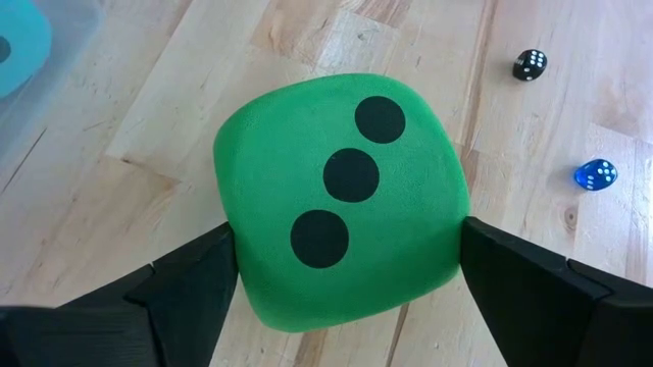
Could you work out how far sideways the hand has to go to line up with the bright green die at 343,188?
0.5 cm to the left.
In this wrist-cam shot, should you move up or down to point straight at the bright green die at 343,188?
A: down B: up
B
